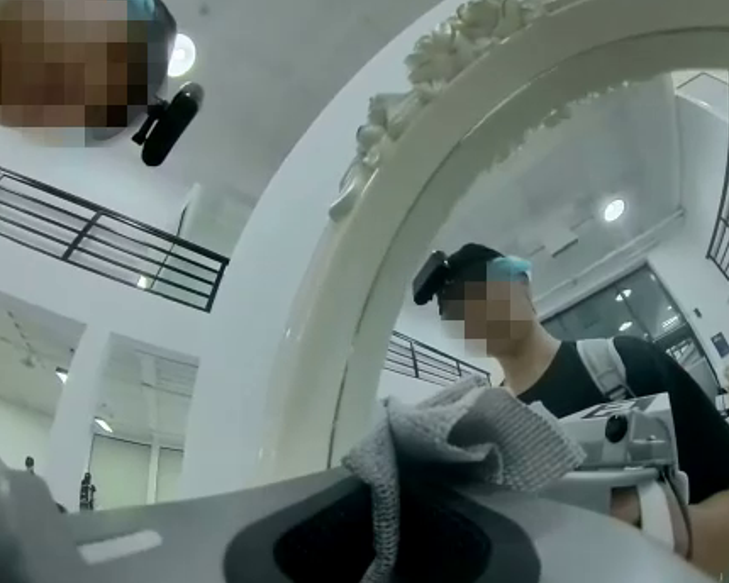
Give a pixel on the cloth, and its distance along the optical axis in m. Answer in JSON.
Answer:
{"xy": [475, 434], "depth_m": 0.084}

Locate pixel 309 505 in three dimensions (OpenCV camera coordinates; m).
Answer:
(-0.018, 0.061, 0.059)

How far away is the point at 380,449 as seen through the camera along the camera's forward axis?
84 millimetres

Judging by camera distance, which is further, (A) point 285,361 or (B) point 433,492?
(A) point 285,361

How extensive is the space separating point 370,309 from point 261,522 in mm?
134

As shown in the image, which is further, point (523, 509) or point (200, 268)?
point (200, 268)

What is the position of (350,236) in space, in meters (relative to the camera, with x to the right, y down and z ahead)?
(-0.009, -0.035, 0.167)

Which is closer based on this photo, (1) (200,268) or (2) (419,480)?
(2) (419,480)

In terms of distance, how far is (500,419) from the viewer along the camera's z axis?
82 millimetres

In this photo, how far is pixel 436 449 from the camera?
79mm

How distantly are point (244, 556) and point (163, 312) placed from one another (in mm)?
2647

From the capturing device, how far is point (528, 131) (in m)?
0.157

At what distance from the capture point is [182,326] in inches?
81.30

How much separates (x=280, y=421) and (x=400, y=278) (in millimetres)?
123

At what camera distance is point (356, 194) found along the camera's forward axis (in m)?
0.172

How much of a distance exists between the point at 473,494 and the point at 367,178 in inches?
7.14

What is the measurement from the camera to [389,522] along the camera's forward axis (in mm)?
73

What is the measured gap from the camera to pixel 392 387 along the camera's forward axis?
3417 mm
